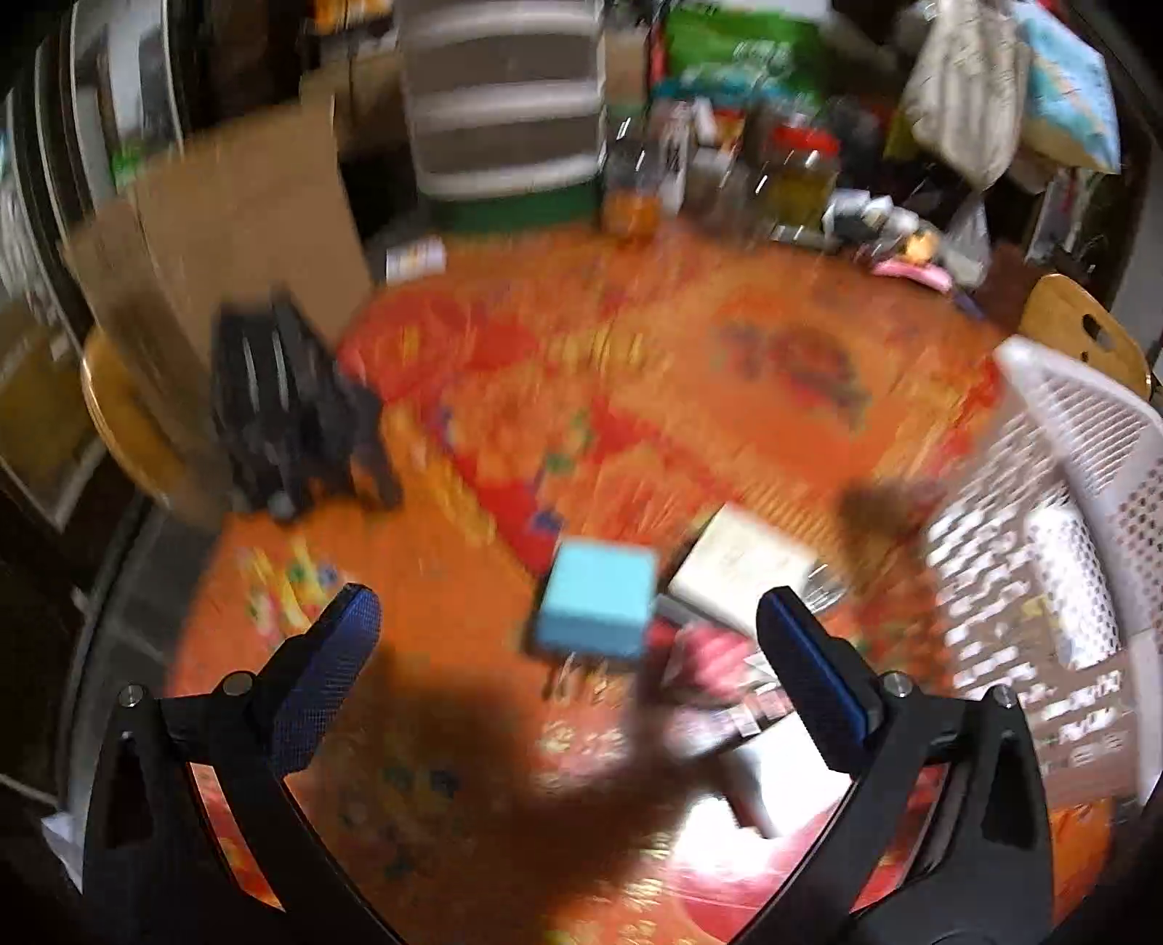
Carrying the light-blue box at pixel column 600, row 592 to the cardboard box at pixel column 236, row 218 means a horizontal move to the left in the frame.
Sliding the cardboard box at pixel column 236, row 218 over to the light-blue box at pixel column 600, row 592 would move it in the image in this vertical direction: down.
